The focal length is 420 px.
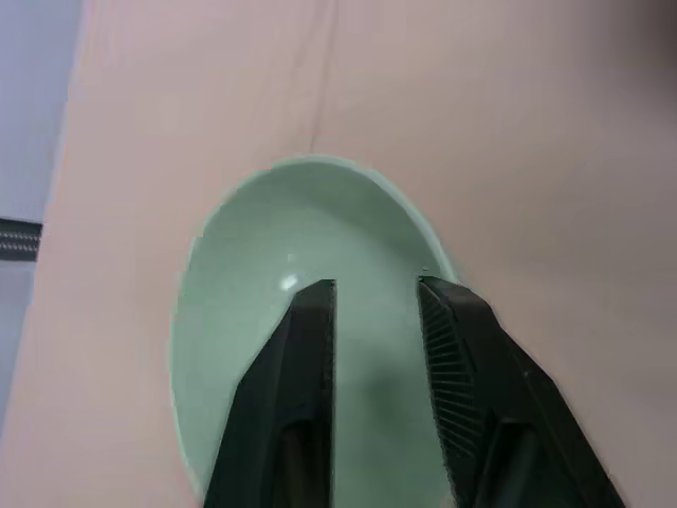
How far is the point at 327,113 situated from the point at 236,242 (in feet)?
0.291

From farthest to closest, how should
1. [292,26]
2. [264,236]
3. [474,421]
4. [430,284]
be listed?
[292,26]
[264,236]
[430,284]
[474,421]

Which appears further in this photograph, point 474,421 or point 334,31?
point 334,31

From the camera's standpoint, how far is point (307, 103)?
9.28 inches

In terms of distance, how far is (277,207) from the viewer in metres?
0.182

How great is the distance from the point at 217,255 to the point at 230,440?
13.6 cm

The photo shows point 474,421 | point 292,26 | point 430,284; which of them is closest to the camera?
point 474,421

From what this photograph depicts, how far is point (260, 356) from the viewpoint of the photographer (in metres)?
0.070

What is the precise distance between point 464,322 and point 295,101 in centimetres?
20.3

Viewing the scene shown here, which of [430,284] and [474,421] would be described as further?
[430,284]

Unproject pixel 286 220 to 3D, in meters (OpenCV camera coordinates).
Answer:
(-0.023, -0.016, 0.185)

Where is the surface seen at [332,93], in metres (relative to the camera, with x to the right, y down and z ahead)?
(-0.003, -0.087, 0.224)

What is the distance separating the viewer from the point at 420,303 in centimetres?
9.7

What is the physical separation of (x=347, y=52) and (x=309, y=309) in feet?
0.612

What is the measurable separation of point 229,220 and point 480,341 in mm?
137

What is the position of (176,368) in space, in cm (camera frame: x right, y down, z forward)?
(-7.2, 5.0, 18.4)

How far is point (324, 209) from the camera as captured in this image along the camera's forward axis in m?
0.179

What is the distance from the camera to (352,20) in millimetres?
222

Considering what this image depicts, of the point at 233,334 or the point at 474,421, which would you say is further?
the point at 233,334

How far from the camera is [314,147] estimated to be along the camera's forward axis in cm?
22.5

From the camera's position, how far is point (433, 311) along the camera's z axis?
8.7 cm

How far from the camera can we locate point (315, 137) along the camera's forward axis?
0.741 ft
